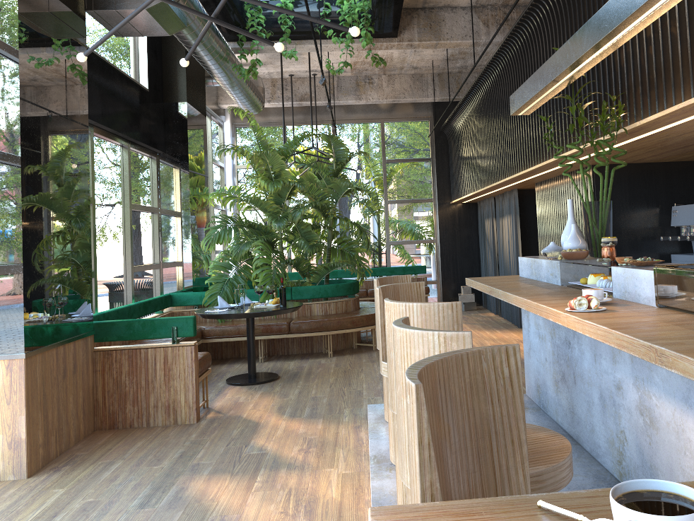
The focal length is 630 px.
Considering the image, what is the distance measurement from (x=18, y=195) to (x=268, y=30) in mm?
4453

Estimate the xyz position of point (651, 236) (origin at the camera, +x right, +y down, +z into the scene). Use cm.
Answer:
(302, -23, 600)

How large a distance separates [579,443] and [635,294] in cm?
129

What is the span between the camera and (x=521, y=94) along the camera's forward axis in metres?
4.41

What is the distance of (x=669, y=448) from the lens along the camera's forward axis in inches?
99.0

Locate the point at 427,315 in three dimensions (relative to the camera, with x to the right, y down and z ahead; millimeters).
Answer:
(334, 226, 2586)

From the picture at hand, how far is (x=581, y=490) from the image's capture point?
0.81 metres

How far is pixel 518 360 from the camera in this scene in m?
1.50

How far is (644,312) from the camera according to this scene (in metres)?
2.38

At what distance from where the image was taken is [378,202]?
1238 cm

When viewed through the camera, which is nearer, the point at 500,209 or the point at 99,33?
the point at 99,33

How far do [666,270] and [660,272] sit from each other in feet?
0.18

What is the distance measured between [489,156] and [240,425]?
5.14 m

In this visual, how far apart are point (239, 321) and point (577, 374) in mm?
5092

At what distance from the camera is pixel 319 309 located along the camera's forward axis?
26.7ft

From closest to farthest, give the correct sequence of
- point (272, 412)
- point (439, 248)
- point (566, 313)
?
point (566, 313), point (272, 412), point (439, 248)

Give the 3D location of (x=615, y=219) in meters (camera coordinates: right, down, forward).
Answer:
(2.66, -0.40, 6.00)

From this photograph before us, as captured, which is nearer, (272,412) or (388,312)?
(388,312)

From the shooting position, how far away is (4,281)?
4229 mm

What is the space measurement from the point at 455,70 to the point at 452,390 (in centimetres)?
1065

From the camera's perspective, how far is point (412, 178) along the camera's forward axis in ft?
40.5

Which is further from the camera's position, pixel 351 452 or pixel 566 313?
pixel 351 452

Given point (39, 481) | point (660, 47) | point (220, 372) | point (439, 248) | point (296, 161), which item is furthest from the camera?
point (439, 248)
